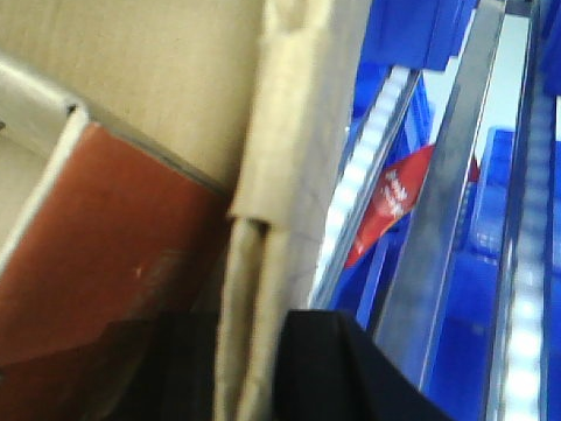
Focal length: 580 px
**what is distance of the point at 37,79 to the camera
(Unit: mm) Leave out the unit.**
104

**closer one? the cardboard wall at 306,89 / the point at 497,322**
cardboard wall at 306,89

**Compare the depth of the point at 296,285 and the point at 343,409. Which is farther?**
point at 296,285

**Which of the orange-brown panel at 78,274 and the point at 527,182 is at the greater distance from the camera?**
point at 527,182

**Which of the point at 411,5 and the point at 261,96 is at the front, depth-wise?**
point at 261,96

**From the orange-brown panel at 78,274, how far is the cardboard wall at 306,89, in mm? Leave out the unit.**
53

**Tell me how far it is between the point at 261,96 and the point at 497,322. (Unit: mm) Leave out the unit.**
419

